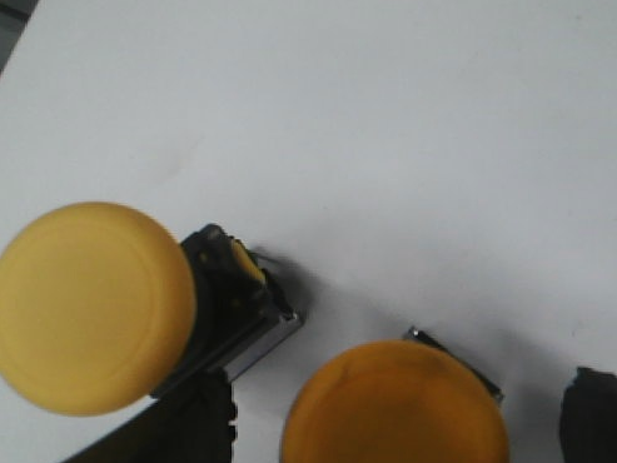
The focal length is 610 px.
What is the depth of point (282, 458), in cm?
10.4
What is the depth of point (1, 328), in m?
0.109
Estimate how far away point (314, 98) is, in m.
0.190
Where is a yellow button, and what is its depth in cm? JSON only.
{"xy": [95, 287], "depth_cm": 10.9}
